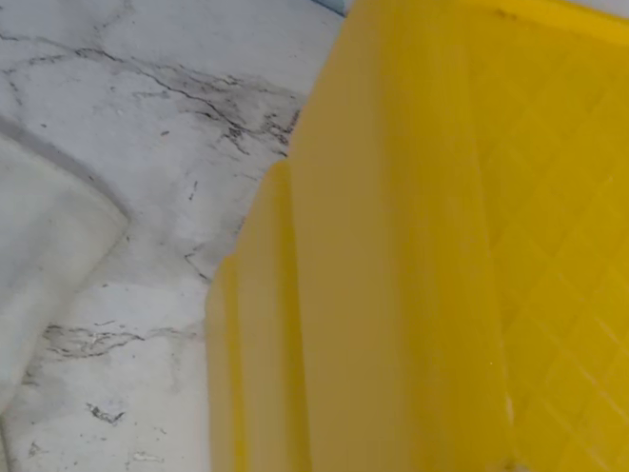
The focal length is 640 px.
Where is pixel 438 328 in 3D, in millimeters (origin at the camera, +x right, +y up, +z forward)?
(18, -13, 90)

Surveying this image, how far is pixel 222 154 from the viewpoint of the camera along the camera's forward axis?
13.25 inches

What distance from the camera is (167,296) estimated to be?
1.008 ft

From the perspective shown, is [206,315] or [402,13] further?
[206,315]

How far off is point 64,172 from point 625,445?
262 millimetres

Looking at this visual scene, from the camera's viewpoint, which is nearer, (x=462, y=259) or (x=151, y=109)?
(x=462, y=259)

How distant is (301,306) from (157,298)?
171 millimetres

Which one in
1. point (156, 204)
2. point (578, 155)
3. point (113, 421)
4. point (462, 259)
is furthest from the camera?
point (156, 204)

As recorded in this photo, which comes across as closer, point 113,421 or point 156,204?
point 113,421

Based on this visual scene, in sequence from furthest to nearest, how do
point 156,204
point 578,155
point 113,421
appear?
point 156,204
point 113,421
point 578,155

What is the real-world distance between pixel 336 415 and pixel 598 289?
53 mm

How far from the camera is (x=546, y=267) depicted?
105 millimetres

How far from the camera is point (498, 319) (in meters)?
0.100

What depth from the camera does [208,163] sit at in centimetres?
33.3

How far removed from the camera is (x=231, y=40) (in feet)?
1.183

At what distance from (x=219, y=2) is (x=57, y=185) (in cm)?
12.5

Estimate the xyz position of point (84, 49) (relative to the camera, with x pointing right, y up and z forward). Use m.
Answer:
(-0.096, 0.076, 0.336)

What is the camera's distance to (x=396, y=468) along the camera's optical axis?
9.2 centimetres

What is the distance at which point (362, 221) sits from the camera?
11.0 cm

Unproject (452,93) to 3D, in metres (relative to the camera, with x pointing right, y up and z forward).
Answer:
(0.023, 0.021, 0.105)

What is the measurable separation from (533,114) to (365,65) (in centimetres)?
3.1

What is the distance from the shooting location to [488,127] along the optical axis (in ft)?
0.366
